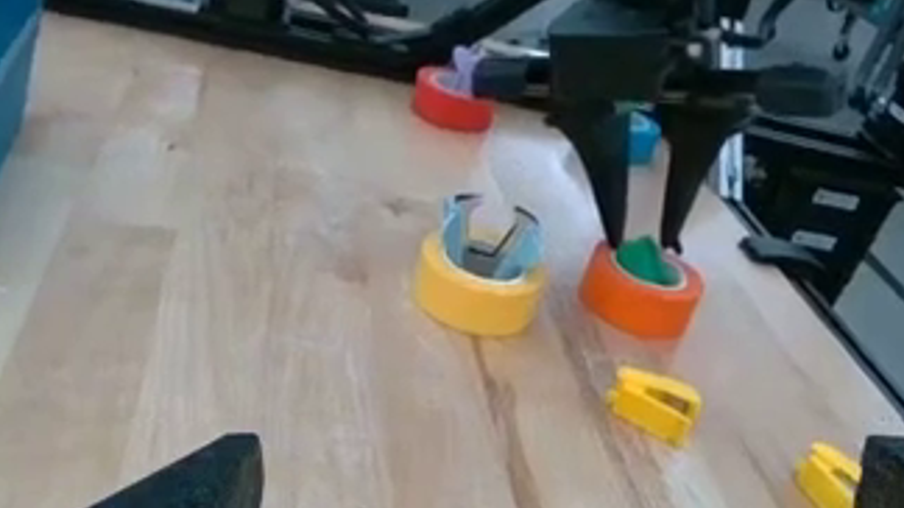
If the robot clears objects from right to left in the image, which does it pick first, the orange roll located at (643, 308) or the yellow tape roll located at (489, 308)?
=> the orange roll
For a person standing opposite the camera and facing it, which side of the yellow tape roll located at (489, 308) is the orange roll located at (643, 308) on from their point of view, right or left?
=> left
